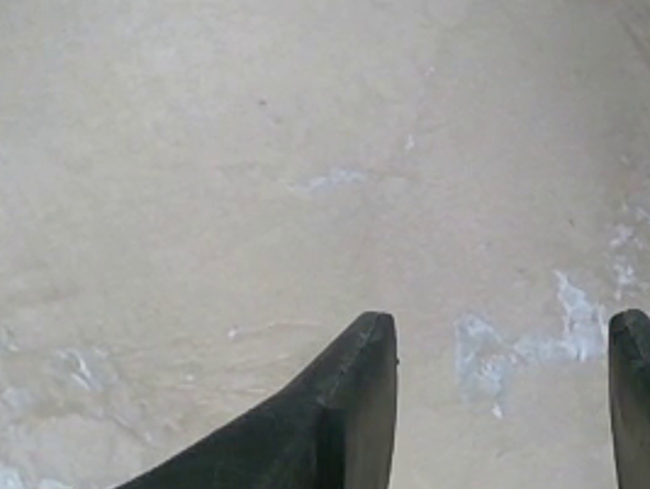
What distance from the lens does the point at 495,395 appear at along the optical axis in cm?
33.2

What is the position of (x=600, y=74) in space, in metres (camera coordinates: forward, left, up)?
(0.343, -0.101, 0.063)

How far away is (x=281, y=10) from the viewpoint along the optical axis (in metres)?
0.349

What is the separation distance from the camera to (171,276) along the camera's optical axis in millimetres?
340

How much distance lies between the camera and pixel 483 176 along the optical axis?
340mm

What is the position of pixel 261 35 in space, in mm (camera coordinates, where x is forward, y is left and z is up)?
(348, 21, 74)

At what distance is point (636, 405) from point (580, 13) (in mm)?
265

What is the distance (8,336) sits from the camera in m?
0.340

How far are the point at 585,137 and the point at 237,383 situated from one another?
15.1 cm

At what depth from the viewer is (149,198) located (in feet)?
1.127

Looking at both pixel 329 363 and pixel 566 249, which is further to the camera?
pixel 566 249

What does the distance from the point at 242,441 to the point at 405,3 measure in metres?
0.275

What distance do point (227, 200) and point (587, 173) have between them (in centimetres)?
12.8

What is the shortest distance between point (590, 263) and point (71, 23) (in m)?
0.200

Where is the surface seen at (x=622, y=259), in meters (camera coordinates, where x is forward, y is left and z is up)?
(0.335, -0.107, -0.005)

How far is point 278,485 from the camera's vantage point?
3.32 inches

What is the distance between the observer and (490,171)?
0.340 meters

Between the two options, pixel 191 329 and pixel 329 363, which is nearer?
pixel 329 363

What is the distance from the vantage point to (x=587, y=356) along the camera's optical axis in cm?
33.2

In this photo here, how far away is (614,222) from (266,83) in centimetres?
13.4
